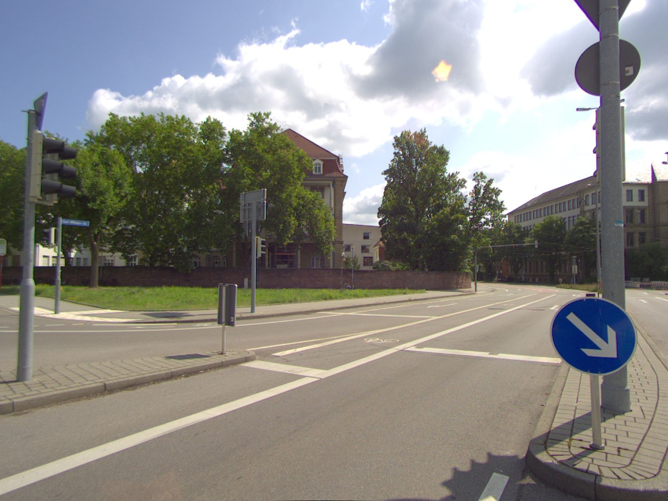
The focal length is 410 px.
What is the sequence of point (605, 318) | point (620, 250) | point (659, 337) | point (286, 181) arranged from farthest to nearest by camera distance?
point (620, 250), point (286, 181), point (659, 337), point (605, 318)

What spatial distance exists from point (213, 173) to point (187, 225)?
8.32 meters

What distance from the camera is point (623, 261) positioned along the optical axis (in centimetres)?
7979

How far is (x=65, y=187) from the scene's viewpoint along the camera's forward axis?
5.67 meters

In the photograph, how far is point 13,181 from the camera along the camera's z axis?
4312 centimetres

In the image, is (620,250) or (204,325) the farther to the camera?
(620,250)

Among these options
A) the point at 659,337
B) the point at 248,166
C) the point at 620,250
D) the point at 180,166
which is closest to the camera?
the point at 659,337

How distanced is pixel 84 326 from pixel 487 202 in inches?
2121

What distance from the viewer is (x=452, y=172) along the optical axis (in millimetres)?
59016

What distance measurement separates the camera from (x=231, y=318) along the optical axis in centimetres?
771

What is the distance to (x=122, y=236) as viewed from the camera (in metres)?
45.7

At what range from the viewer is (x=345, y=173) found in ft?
196

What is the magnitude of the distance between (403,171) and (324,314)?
48391 mm

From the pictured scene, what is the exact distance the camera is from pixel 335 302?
71.1 feet

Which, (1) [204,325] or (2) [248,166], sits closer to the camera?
(1) [204,325]

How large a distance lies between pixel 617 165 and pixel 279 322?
10538 millimetres

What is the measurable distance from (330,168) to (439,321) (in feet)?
163

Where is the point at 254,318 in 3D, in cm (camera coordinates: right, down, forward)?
(-284, 233, 1451)

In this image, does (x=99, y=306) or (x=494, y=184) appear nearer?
(x=99, y=306)

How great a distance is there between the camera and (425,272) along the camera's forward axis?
51.7 metres

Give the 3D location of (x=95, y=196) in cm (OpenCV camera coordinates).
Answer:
(-1613, -351, 2753)

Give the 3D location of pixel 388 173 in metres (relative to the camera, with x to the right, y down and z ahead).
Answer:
(7.74, -10.52, 58.88)

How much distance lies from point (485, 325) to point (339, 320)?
187 inches
